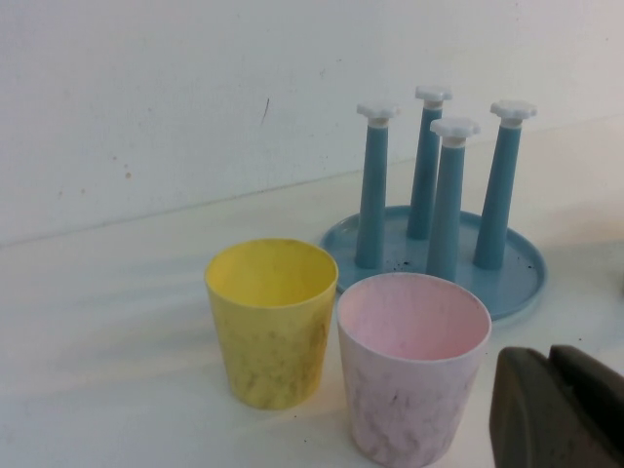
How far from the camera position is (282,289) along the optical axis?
386 mm

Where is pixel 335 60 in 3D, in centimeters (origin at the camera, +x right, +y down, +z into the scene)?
(2.9, -18.8, 61.2)

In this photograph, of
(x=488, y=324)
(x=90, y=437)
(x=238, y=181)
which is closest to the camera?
(x=488, y=324)

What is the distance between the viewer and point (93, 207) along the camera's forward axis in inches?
21.83

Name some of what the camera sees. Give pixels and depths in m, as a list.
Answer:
- pink cup (411,365): 0.273 m

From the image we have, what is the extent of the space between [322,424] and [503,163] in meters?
0.25

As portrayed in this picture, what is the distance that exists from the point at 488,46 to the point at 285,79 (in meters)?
0.27

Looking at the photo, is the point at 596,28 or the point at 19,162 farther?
the point at 596,28

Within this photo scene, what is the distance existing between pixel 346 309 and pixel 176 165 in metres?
0.32

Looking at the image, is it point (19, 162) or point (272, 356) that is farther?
point (19, 162)

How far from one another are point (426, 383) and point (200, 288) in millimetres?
249

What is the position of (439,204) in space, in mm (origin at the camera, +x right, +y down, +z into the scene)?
(97, -28, 437)

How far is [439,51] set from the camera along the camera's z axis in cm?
67.4

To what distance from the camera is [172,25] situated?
51.5 cm

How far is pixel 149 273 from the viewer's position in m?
0.50

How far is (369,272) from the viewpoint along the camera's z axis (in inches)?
19.74

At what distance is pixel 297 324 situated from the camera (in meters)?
0.32

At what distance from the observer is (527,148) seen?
0.79 metres
